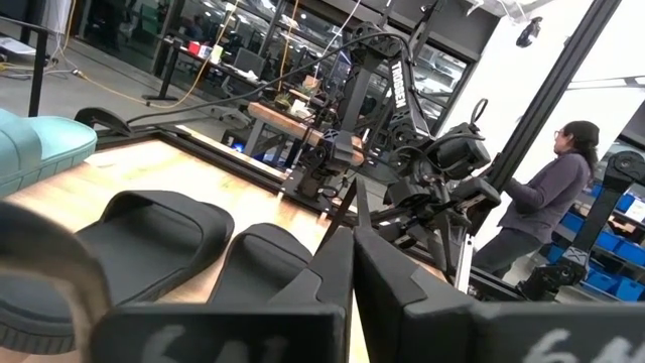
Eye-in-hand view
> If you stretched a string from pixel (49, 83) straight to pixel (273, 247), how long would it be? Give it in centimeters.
Straight line: 417 cm.
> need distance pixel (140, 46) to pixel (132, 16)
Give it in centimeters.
About 40 cm.
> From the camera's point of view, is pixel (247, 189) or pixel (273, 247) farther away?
Looks like pixel (247, 189).
